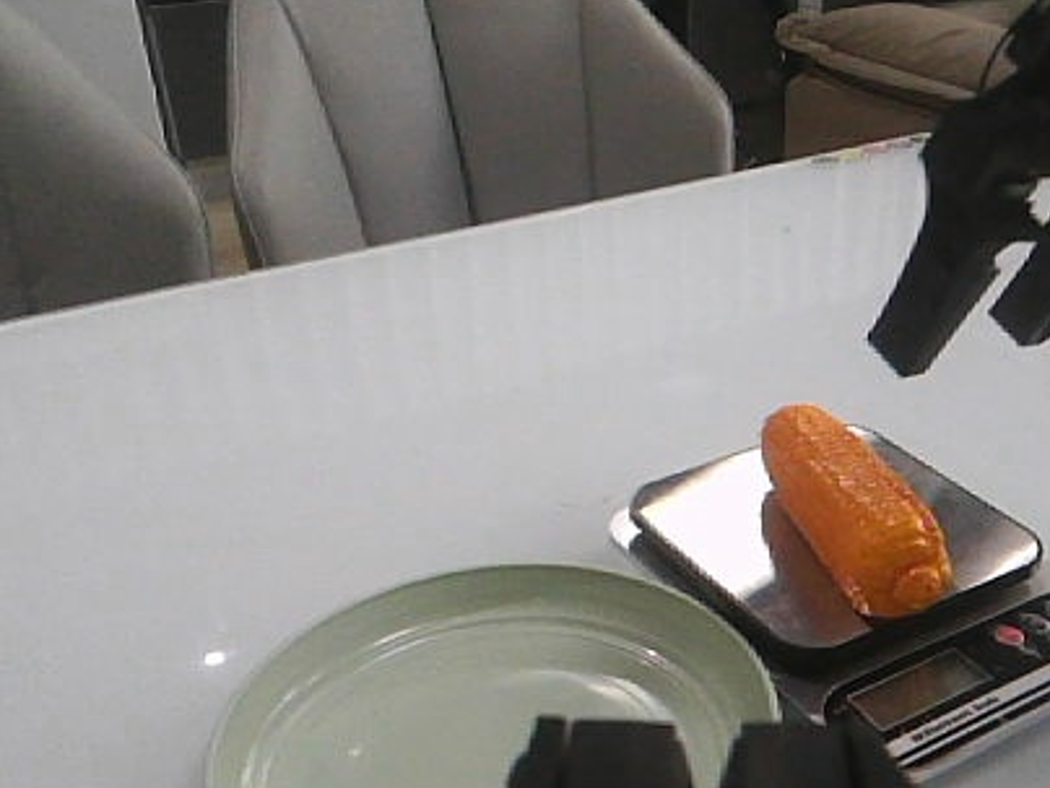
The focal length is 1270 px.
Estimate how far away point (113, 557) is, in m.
0.59
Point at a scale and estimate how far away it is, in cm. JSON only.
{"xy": [957, 674], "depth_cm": 48.3}
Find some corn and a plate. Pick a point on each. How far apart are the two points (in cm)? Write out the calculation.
Corn: pixel (858, 516), depth ≈ 48.3 cm
Plate: pixel (362, 752), depth ≈ 46.6 cm
Difference in the image plane ≈ 20.3 cm
Depth difference = 48.3 - 46.6 = 1.7 cm
Total distance = √(difference in the image plane² + depth difference²) = √(20.3² + 1.7²) = 20.4 cm
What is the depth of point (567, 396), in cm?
73.4
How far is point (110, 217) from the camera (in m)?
1.02
